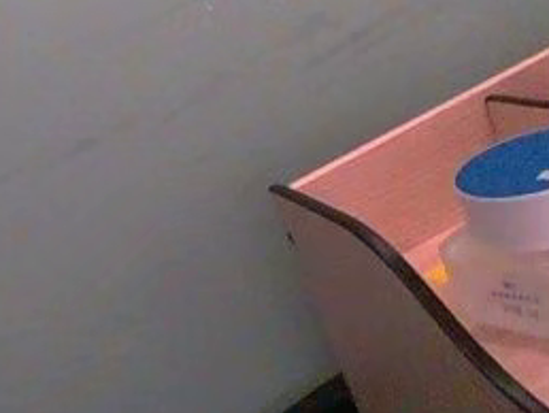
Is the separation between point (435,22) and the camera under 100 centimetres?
Yes
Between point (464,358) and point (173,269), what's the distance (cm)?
The Euclidean distance from point (464,358) to point (173,269) measures 20.8 centimetres.
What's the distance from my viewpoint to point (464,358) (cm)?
The picture puts point (464,358) at a depth of 34.2 centimetres.
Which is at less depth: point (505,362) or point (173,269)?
From the camera's viewpoint, the closer of point (505,362) and point (173,269) is point (505,362).
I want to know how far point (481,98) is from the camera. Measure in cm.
Looking through the camera, point (481,98) is about 48.6 centimetres away.
